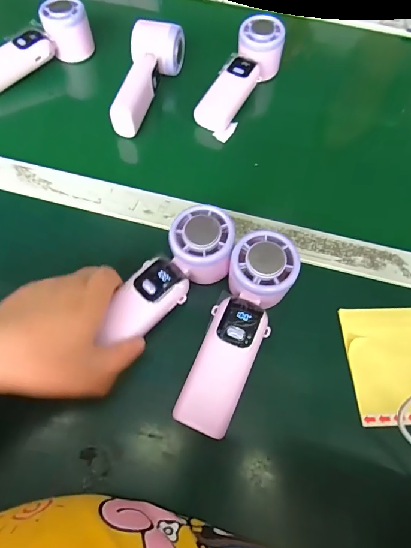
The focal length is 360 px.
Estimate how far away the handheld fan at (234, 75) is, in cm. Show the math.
Endpoints: (276, 17), (212, 133)
True size ≈ 16.8 cm
Size in pixels = √((276 - 212)² + (133 - 17)²) = 132 px
Distance from the camera = focal length · true size / size in pixels = 360 · 16.8 / 132 = 45.8 cm
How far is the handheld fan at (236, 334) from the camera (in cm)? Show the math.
Endpoints: (277, 232), (188, 427)
True size ≈ 17.8 cm
Size in pixels = √((277 - 188)² + (427 - 232)²) = 214 px
Distance from the camera = focal length · true size / size in pixels = 360 · 17.8 / 214 = 29.9 cm
